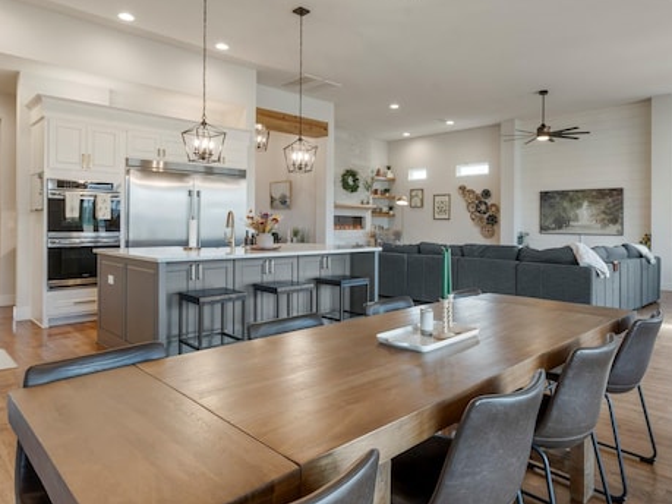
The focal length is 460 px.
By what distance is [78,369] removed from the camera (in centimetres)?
162

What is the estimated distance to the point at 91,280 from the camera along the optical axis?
566 centimetres

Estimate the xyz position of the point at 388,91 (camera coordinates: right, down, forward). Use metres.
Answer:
(0.90, -2.70, 7.65)

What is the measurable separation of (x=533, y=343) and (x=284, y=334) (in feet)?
3.35

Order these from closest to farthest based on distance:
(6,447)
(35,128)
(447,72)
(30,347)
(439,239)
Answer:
(6,447), (30,347), (35,128), (447,72), (439,239)

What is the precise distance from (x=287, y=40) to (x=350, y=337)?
4666mm

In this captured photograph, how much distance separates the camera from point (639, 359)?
2068 mm

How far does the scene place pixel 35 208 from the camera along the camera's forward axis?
18.0 feet

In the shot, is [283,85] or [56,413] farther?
[283,85]

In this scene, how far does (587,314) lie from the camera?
7.78 ft

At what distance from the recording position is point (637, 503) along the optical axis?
199cm

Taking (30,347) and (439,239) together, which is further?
(439,239)

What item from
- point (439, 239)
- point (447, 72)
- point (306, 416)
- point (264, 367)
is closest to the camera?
point (306, 416)

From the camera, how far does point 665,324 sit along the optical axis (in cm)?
531

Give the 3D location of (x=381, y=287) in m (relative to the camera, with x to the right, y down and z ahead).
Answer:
(0.70, 0.53, 6.98)

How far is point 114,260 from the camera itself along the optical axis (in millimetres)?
4290

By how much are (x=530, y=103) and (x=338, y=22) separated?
4825 mm

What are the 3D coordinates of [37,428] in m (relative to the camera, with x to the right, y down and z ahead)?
(-0.69, 0.40, 1.13)

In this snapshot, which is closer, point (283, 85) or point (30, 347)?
point (30, 347)

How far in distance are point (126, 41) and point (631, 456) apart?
246 inches

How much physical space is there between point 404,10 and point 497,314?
3613 mm

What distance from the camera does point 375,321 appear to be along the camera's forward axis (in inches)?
87.9

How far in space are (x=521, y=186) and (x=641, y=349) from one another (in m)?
8.40
